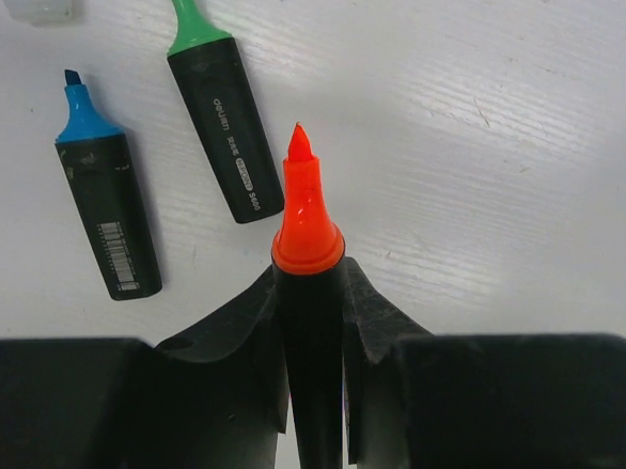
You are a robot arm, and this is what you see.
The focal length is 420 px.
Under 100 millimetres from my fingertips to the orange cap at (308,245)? yes
